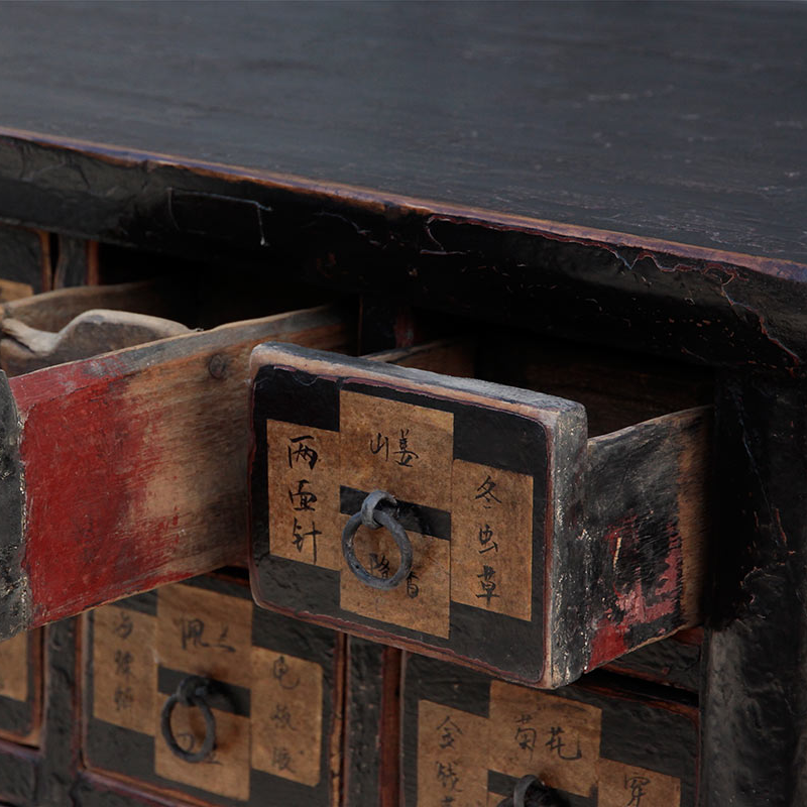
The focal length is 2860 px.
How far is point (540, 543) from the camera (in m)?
1.114
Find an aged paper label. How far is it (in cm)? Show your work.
Position in the image: (491, 539)
Endpoints: (484, 466), (498, 612)
Size in pixels = sqrt((498 - 484)**2 + (612 - 466)**2) = 147 px
Physical size ~ 5.8 cm
Depth = focal length * physical size / size in pixels = 2860 * 5.8 / 147 = 112.8 cm
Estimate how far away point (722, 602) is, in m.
1.202
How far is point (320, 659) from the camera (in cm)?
136.0
